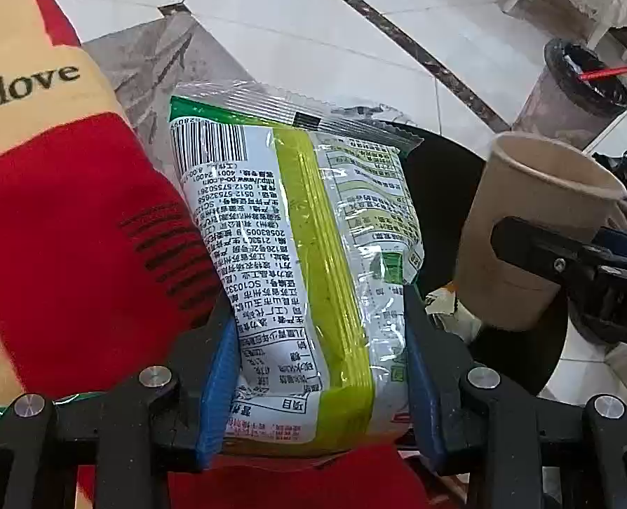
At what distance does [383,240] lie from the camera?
118mm

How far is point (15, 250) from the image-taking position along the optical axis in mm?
158

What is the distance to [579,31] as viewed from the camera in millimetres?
1798

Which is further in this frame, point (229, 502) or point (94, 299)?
point (94, 299)

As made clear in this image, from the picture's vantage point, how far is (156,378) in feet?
0.266

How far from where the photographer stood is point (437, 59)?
1.228 m

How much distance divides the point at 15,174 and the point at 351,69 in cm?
105.8

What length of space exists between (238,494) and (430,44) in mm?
1435

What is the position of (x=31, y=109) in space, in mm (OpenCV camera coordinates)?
(-158, -75, 194)

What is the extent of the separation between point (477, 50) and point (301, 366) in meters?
1.551

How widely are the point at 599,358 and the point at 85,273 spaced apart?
3.282 ft

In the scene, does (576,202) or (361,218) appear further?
(576,202)

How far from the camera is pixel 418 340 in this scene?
0.322 feet

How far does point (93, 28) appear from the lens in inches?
38.22

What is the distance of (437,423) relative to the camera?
76mm

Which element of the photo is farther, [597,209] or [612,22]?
[612,22]

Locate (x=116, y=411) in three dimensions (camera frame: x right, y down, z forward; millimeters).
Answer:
(-36, 30, 71)

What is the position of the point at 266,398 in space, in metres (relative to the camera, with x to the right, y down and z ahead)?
(-0.011, 0.036, 0.102)

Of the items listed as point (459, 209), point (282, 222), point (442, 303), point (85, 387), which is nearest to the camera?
point (282, 222)

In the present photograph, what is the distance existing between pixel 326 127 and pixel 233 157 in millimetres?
37

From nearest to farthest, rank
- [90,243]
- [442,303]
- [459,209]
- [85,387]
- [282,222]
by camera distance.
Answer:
[282,222] → [85,387] → [90,243] → [442,303] → [459,209]

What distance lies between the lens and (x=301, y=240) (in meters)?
0.112

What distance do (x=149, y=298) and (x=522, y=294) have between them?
0.534ft
